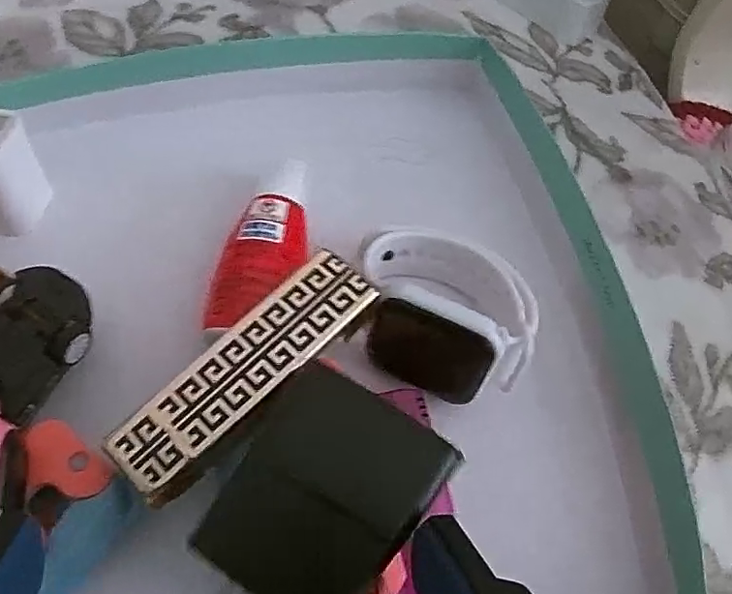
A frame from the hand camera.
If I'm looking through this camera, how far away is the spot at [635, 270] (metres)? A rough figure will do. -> ~0.23 metres.
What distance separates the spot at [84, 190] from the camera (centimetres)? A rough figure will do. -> ~21 centimetres.
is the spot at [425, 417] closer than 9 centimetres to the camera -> No.
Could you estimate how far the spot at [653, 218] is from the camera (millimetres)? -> ~247 millimetres.
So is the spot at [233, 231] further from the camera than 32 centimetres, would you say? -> No.
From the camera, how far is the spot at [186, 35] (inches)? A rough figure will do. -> ~10 inches.
